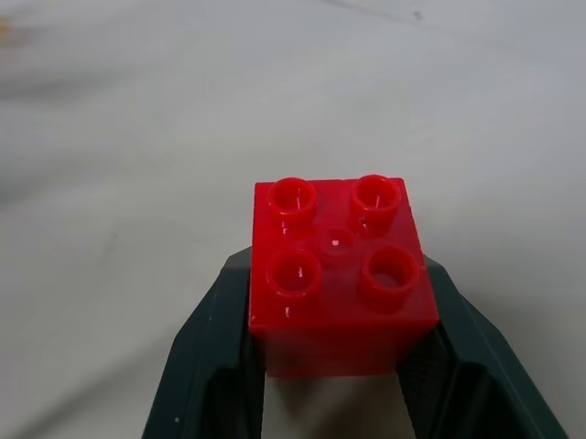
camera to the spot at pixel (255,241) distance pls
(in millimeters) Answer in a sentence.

Measured from the camera, the spot at pixel (255,241) is 71 millimeters away.

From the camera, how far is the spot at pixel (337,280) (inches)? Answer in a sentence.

The camera sees the spot at pixel (337,280) at a depth of 2.6 inches.

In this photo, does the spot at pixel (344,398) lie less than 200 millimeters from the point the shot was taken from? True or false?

True

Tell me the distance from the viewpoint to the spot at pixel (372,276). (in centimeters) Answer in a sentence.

Measured from the camera, the spot at pixel (372,276) is 6.1 centimeters away.

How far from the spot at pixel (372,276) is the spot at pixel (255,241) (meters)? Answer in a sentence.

The spot at pixel (255,241) and the spot at pixel (372,276) are 0.023 meters apart.

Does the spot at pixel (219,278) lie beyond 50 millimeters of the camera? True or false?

True

